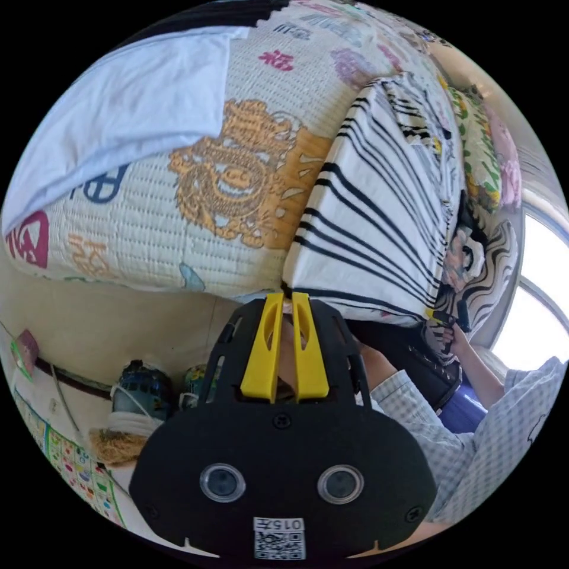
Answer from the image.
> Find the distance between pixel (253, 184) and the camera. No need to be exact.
6 in.
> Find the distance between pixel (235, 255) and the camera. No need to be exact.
6 in.
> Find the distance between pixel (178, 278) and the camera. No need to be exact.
6 in.
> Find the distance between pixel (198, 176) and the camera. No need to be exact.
5 in.
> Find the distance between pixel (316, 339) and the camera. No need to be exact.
3 in.
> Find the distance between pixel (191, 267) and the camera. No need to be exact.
6 in.
